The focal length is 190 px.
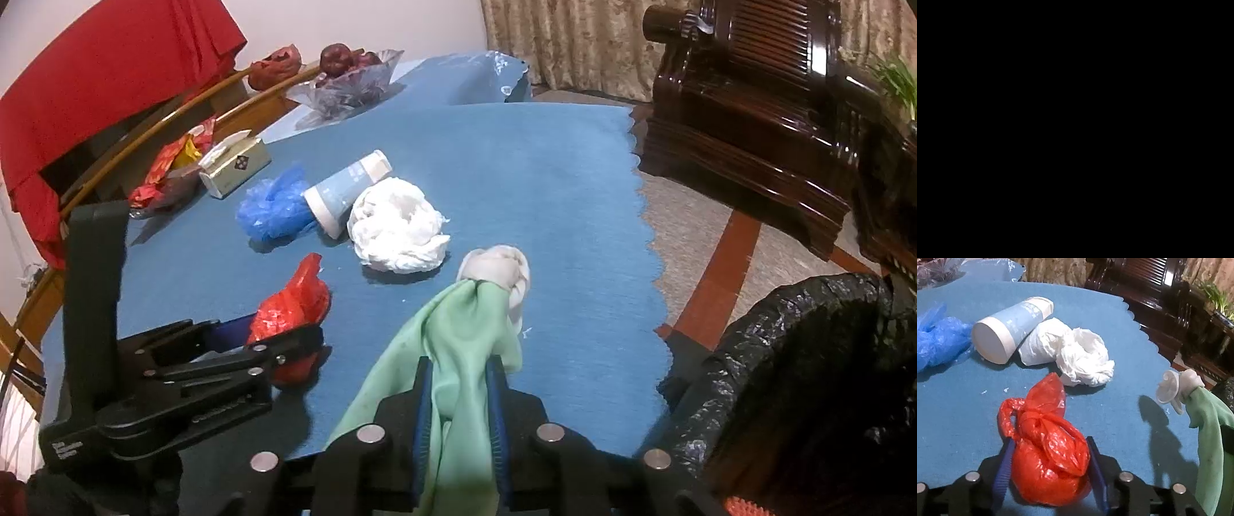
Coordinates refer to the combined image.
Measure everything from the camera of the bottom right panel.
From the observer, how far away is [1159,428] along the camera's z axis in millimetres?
177

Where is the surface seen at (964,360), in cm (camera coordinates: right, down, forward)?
(-12.3, -3.1, 18.0)

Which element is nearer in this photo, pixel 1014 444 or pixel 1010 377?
pixel 1014 444

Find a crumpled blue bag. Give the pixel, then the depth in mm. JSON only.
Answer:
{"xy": [927, 343], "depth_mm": 134}

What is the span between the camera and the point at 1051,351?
0.182m

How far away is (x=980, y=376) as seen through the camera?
0.170 m

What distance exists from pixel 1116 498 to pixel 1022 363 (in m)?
0.167

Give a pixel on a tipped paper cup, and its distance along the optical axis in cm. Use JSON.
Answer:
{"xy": [1012, 328], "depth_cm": 16.1}

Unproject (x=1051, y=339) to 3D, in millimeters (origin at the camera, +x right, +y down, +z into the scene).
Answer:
(-23, -47, 178)

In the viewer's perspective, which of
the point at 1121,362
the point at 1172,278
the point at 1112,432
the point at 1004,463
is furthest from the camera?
the point at 1172,278

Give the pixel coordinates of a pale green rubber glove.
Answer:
[1212, 440]

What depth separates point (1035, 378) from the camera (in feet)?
0.606

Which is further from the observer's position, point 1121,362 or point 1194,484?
point 1121,362

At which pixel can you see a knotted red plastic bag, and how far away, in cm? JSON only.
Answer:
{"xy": [1048, 461], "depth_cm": 9.3}

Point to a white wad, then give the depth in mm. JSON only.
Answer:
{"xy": [1078, 353], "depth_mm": 164}

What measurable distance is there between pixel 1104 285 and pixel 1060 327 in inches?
44.63

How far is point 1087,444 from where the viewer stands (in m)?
0.108

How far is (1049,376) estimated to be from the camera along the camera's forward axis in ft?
0.424

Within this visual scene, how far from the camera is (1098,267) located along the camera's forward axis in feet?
3.614

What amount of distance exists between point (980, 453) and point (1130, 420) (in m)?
0.137

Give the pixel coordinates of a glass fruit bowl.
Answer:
(933, 268)

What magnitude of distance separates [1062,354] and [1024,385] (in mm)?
48

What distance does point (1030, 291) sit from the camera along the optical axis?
1.103 ft
